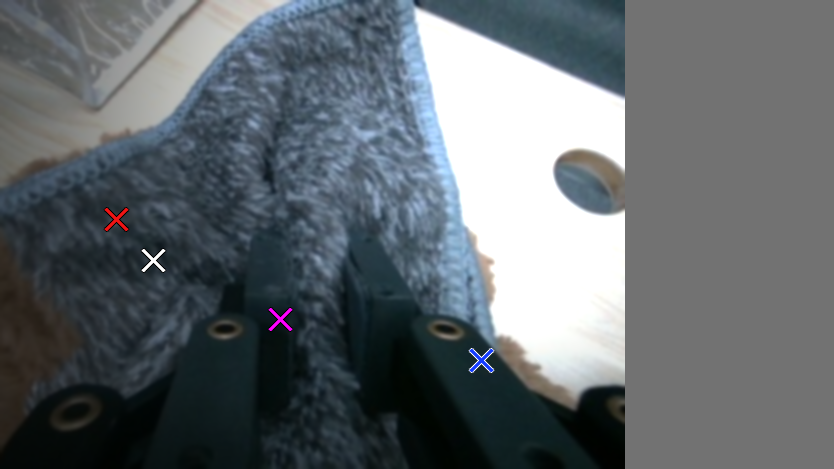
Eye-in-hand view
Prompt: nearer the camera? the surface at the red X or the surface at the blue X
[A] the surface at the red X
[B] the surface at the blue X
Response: [B] the surface at the blue X

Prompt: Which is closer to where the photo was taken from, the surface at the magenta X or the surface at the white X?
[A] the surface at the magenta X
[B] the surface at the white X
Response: [A] the surface at the magenta X

